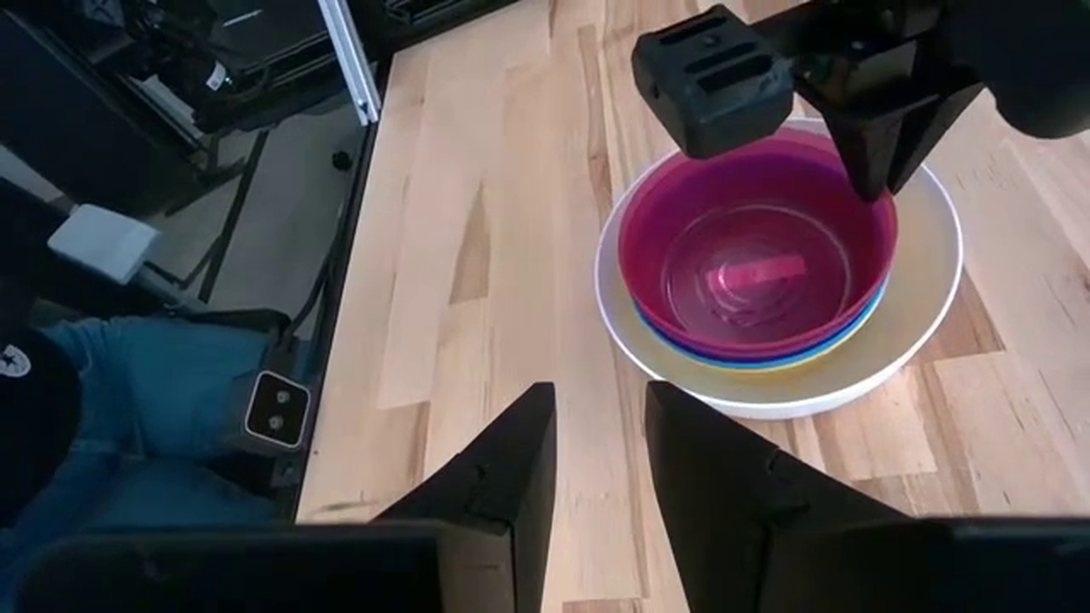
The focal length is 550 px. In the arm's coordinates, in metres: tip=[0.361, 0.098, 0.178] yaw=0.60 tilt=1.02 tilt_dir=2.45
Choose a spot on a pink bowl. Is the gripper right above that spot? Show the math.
Pink bowl: at (748, 256)
Spot straight below the gripper: (748, 561)
Offset right in the image ~ 0.031 m
Offset up in the image ~ 0.140 m
Image right, in the arm's axes = (cos(yaw), sin(yaw)) = (cos(0.60), sin(0.60)) = (0.825, 0.565)
Image up, in the arm's axes = (-sin(yaw), cos(yaw)) = (-0.565, 0.825)
Move = offset right * image right + offset up * image up = 0.031 * (0.825, 0.565) + 0.140 * (-0.565, 0.825) = (-0.054, 0.133) m
New position = tip + move = (0.361, 0.098) + (-0.054, 0.133) = (0.307, 0.231) m
Distance to move = sqrt((-0.054)**2 + 0.133**2) = 0.144 m
Lined up (within 0.02 m)? 0.144 >= 0.02, so no
